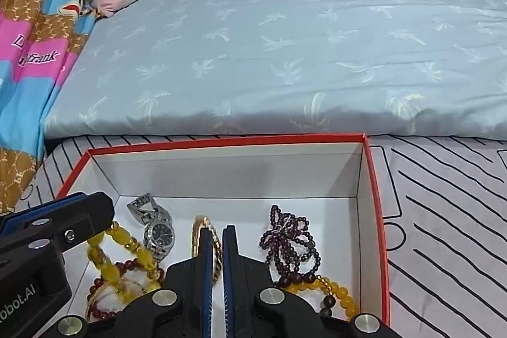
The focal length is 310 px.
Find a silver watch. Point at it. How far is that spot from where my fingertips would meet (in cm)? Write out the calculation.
Where the fingertips would meet: at (220, 247), depth ≈ 12.9 cm
Silver watch: at (157, 237), depth ≈ 23.5 cm
Forward = object depth - fingertip depth = 23.5 - 12.9 = 10.6 cm
Right of the fingertips ≈ -4.9 cm
Down from the fingertips ≈ 2.2 cm
Total distance = √(forward² + right² + down²) = √(10.6² + (-4.9)² + 2.2²) = 11.9 cm
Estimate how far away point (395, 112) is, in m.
0.233
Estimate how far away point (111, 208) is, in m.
0.143
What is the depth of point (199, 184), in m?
0.251
